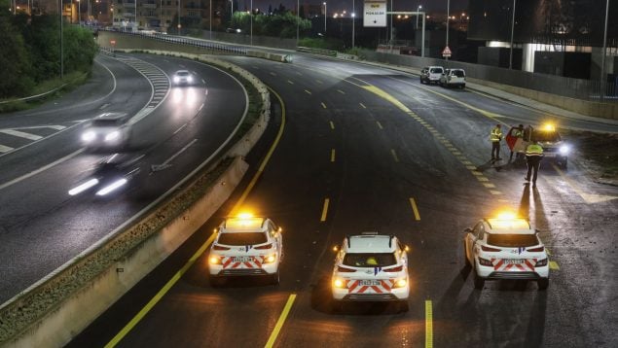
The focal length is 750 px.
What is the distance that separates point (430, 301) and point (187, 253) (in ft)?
26.1

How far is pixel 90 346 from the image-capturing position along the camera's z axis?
15086 millimetres

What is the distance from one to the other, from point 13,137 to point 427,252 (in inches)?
1145

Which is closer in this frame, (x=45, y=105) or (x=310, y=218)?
(x=310, y=218)

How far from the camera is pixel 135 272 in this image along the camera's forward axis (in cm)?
1928

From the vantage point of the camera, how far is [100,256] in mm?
20266

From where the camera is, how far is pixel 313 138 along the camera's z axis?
4234 centimetres

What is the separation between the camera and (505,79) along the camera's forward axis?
213 ft

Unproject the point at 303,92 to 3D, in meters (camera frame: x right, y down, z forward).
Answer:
(-0.49, -6.87, 63.00)

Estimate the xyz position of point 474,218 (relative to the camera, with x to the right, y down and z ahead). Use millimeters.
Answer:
(5662, 1515, 25500)

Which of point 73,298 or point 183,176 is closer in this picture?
point 73,298

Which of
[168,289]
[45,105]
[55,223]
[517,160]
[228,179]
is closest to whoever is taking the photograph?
[168,289]

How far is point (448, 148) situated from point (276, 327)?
24.9 metres

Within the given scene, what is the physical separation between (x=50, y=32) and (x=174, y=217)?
57991 mm

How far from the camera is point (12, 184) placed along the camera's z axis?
30719 millimetres

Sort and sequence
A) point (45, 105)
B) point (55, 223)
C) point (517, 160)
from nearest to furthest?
1. point (55, 223)
2. point (517, 160)
3. point (45, 105)

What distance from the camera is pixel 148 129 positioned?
4544 cm

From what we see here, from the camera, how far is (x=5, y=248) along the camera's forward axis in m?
22.1

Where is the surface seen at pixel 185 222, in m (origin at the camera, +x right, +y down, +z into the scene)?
(-3.93, 1.53, 23.70)

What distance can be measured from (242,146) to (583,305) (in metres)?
22.7

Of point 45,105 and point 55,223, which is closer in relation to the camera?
point 55,223

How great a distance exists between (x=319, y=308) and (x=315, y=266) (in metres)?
3.37

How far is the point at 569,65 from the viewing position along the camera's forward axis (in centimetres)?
7631
